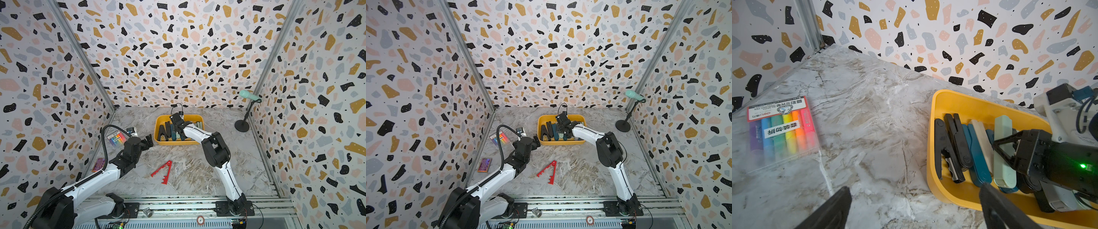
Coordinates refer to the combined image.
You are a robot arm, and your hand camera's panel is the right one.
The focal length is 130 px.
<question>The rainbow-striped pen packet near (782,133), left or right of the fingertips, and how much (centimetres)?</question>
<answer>Roughly 23.7cm to the left.</answer>
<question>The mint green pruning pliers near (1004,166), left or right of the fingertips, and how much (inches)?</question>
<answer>6.9in to the right.</answer>
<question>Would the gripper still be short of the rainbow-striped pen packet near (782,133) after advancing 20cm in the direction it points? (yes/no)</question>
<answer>no</answer>
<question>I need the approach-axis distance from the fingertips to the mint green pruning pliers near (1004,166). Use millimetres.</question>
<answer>I'd say 119mm.</answer>
